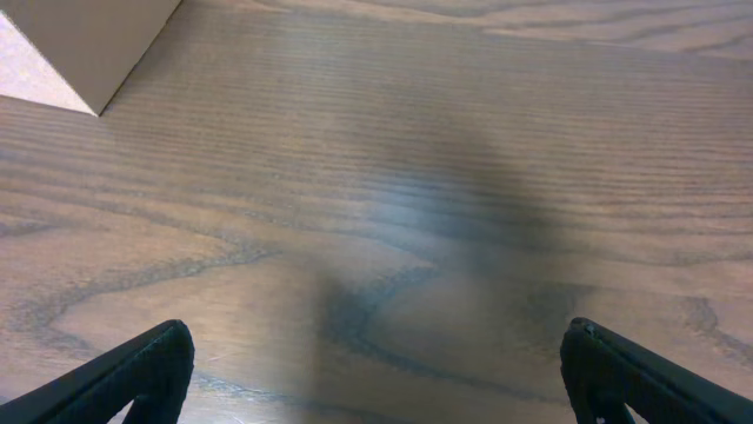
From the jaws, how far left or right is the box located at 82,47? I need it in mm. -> 157 mm to the left
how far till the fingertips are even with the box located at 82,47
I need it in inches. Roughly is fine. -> 6 in
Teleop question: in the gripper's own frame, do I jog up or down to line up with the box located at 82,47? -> up
